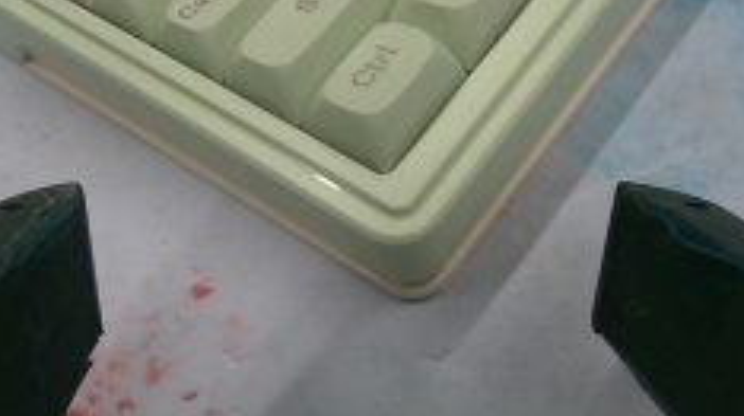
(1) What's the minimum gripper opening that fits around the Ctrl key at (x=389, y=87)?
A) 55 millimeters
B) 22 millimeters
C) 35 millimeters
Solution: B) 22 millimeters
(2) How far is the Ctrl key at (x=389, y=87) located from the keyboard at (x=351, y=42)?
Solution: 16 millimeters.
